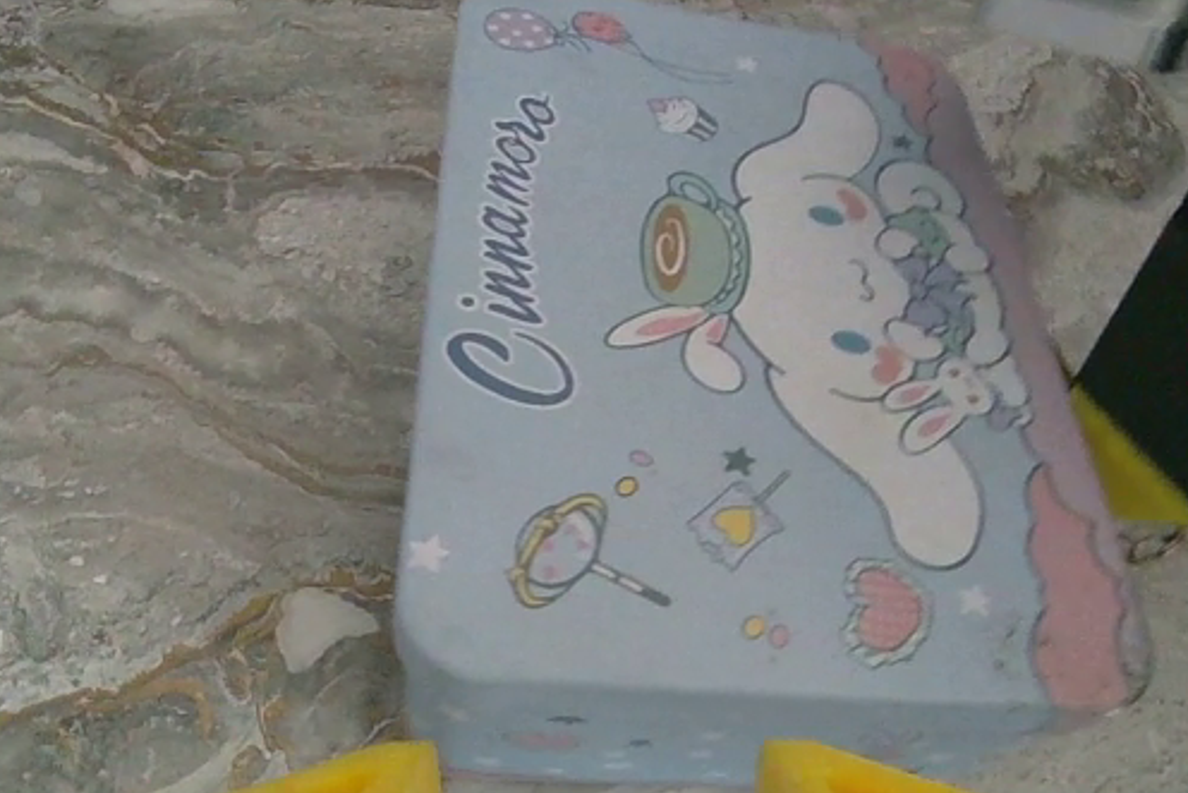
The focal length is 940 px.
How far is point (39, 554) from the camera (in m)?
0.203
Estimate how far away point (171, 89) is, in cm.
28.5
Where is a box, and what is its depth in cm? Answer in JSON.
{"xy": [597, 463], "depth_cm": 16.0}
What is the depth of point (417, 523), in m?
0.148
